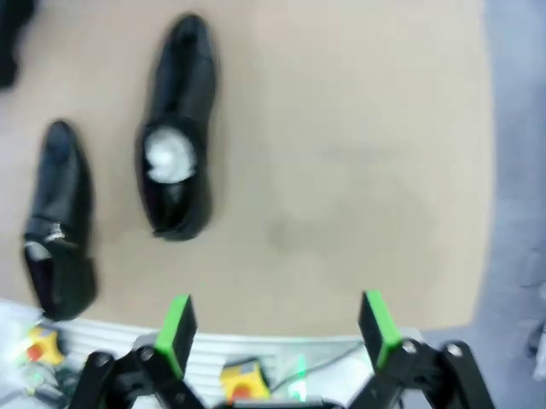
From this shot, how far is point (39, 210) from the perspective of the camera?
1.037 feet

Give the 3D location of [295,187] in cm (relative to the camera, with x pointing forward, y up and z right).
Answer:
(37.6, 3.0, 2.8)

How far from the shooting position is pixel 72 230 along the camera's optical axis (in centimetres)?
33.4

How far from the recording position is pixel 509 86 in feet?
3.792

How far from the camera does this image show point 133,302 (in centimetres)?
40.6

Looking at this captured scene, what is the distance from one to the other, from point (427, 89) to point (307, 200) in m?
0.220

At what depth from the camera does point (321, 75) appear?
35.5cm

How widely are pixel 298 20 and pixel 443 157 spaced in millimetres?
259

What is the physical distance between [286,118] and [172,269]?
0.804 ft

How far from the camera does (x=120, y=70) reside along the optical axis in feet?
1.181

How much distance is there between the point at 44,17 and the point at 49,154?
0.269m

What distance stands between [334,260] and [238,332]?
16.6 cm

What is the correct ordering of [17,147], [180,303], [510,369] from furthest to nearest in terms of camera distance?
1. [510,369]
2. [17,147]
3. [180,303]

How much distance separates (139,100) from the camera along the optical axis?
1.200ft

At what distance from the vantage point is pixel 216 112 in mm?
366

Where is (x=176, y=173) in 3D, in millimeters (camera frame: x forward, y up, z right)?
(311, 40, -100)

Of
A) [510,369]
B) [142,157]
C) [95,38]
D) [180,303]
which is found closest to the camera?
[180,303]

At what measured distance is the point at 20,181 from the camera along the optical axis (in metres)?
0.387

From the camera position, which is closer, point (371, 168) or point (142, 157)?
point (142, 157)

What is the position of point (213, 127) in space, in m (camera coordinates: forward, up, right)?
(0.368, 0.104, -0.073)

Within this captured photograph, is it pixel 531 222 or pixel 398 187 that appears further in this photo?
pixel 531 222

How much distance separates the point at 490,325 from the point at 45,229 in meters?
1.876

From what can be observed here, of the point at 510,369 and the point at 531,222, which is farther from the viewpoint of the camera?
the point at 510,369
